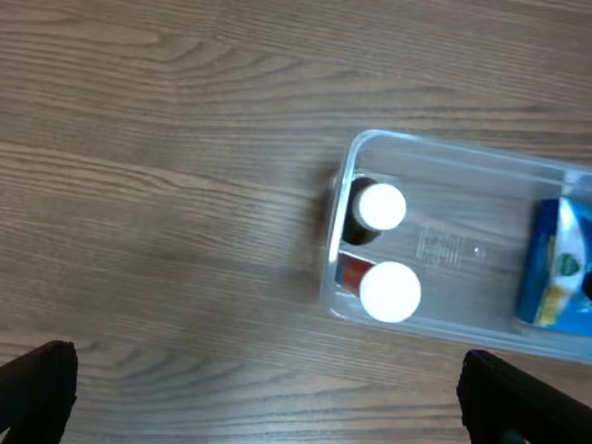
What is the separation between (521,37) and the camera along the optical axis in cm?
39.8

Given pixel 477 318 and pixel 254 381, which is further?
pixel 477 318

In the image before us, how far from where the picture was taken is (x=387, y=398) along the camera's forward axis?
373 millimetres

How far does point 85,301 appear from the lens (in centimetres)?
34.3

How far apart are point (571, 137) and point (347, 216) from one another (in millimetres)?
269

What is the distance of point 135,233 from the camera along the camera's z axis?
1.148 ft

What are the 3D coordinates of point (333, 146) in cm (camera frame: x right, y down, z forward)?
(3.4, -7.0, 37.3)

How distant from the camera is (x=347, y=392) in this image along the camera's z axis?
1.209ft

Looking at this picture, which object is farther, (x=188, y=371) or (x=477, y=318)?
(x=477, y=318)

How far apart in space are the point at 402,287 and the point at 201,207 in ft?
0.651

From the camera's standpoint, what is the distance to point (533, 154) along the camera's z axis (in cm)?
39.6

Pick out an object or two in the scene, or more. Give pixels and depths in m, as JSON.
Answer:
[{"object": "container", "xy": [450, 148], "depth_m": 0.365}]

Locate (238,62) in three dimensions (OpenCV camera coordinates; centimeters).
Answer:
(-5.3, -14.7, 36.5)

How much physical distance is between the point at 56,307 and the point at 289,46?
0.318m

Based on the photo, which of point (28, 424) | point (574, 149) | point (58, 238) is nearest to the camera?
point (28, 424)

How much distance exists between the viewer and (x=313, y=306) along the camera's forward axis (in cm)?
36.7

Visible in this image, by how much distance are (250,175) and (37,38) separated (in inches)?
9.06

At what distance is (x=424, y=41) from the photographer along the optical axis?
15.22 inches
